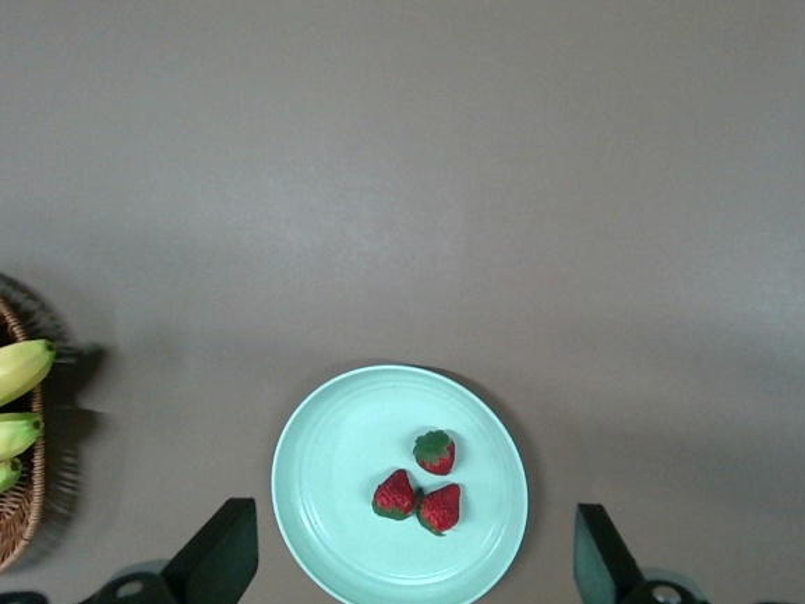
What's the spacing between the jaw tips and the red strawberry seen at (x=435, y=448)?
It measures 24 cm.
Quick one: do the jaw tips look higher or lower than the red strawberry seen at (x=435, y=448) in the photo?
In the photo, the jaw tips appear lower than the red strawberry seen at (x=435, y=448).
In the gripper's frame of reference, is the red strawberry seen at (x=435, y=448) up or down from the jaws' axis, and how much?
In the end effector's frame, the vertical correction needed to align with the red strawberry seen at (x=435, y=448) is 5 cm down.
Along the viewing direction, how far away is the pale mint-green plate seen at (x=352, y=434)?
It's roughly 43 cm from the lens.
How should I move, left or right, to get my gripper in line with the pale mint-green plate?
The pale mint-green plate? left.
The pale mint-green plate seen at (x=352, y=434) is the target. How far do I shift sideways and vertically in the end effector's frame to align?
Move the gripper 7 cm to the left and 4 cm down.
